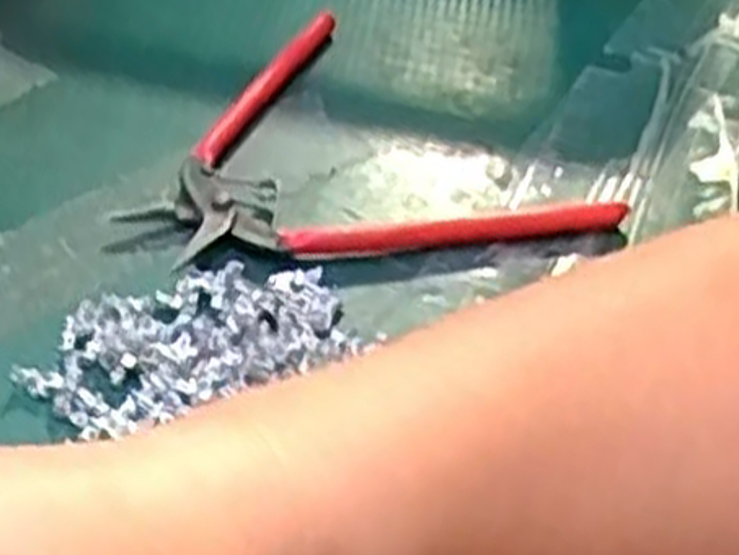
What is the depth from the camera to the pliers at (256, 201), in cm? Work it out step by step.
Opposite edges: (110, 214), (627, 214)
Actual size across the view ≈ 17.2 cm
Apparent size = 627 - 110 = 517 px
Focal length ≈ 1290 px
Distance from the camera = focal length · actual size / apparent size = 1290 · 17.2 / 517 = 42.9 cm
